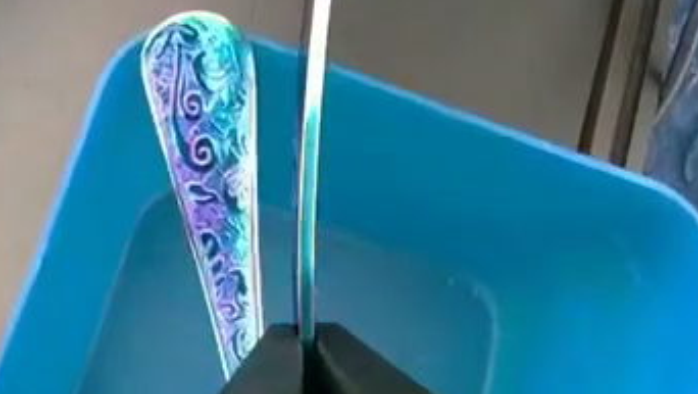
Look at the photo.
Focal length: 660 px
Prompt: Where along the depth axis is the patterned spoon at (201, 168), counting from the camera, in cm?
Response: 11.9

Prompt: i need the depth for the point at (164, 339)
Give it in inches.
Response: 6.6

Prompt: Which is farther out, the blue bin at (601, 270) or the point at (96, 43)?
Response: point at (96, 43)

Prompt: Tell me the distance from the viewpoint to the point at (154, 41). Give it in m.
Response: 0.113

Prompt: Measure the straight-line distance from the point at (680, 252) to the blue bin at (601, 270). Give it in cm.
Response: 1.9

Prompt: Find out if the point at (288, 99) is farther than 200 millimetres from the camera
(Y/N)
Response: N.

